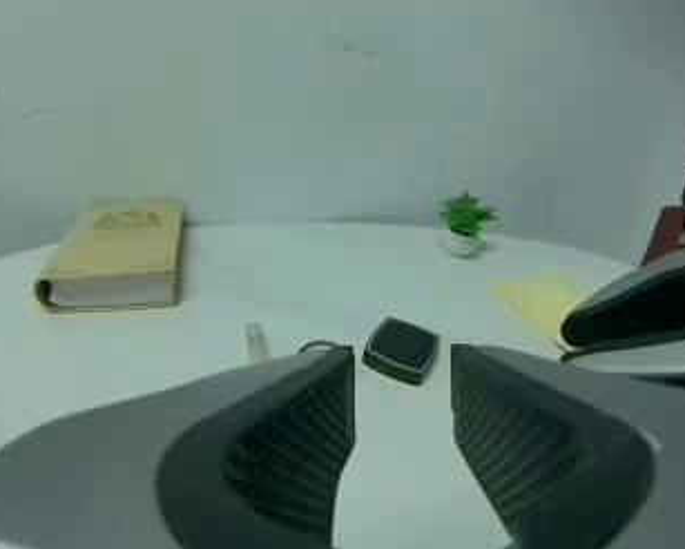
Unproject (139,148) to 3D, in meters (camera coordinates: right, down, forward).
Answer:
(-0.324, -0.179, 0.475)

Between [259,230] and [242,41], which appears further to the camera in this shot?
[259,230]

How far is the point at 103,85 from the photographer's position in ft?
1.342

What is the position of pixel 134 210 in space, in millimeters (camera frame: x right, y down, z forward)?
(-318, -83, 483)

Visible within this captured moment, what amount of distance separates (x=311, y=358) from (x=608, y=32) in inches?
43.48

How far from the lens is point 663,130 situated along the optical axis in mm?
891

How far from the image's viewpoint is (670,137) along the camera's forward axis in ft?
3.058

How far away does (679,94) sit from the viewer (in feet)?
2.705

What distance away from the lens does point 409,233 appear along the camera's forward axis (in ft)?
2.061

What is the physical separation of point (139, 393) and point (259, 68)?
1.500ft

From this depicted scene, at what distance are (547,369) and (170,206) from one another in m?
0.550

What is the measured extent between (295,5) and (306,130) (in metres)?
0.206

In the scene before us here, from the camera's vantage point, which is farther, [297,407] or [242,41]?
[242,41]

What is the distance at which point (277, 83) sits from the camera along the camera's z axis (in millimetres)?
480

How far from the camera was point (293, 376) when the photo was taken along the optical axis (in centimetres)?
10.2

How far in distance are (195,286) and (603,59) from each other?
1.108m

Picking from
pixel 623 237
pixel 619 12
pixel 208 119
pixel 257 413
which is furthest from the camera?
pixel 623 237

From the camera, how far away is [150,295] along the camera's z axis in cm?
37.9

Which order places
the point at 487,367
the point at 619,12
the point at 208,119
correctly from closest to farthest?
the point at 487,367 < the point at 208,119 < the point at 619,12

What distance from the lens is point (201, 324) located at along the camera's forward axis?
0.378 meters

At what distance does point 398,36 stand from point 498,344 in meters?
0.521

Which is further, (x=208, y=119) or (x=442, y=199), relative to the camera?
(x=442, y=199)

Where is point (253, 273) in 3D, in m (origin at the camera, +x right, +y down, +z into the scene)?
(-0.123, 0.000, 0.472)
